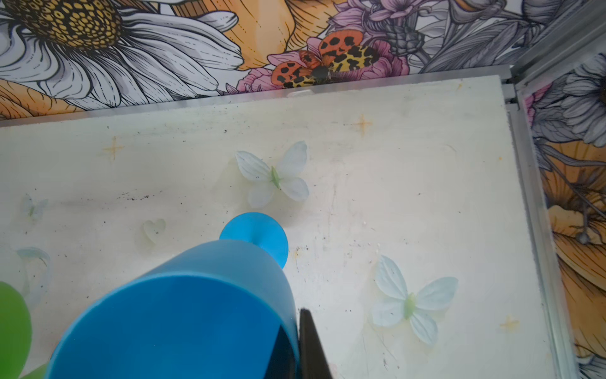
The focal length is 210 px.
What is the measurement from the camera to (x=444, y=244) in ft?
0.929

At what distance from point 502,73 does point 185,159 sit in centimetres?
49.0

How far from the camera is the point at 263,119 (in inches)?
12.46

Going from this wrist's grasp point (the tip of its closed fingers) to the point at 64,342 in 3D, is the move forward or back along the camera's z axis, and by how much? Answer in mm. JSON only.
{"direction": "back", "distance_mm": 25}

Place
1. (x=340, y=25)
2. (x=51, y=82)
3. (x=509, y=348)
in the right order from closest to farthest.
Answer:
(x=340, y=25) < (x=509, y=348) < (x=51, y=82)

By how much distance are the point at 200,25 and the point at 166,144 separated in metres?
0.164

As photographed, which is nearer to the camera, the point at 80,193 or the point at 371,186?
the point at 371,186

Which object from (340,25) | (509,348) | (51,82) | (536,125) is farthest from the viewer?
(536,125)

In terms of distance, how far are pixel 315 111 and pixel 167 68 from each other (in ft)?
0.673

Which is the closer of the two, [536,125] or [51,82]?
[51,82]

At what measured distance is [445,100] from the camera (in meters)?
0.304

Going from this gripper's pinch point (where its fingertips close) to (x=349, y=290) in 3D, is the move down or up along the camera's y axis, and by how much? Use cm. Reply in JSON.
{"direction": "down", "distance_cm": 6.2}

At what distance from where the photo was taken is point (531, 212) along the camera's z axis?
1.055ft

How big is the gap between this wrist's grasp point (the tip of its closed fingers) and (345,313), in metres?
0.216

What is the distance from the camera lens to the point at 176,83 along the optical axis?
0.310 metres

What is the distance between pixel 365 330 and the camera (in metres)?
0.276

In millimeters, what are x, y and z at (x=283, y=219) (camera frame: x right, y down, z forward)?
(-19, 25, 298)

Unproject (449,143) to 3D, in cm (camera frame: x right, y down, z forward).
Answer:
(21.5, -7.5, 29.8)

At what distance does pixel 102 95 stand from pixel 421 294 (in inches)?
20.93

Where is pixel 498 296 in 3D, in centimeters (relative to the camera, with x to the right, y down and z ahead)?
(26.0, 11.4, 27.3)

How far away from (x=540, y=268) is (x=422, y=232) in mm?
179

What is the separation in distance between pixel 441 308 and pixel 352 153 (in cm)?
22.4

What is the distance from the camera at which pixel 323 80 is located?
0.331 m

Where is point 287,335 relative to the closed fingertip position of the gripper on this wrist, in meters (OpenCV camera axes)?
(-0.002, -0.007, -0.021)

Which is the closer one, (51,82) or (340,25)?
(340,25)

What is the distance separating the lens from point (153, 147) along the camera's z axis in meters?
0.321

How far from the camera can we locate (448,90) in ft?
1.002
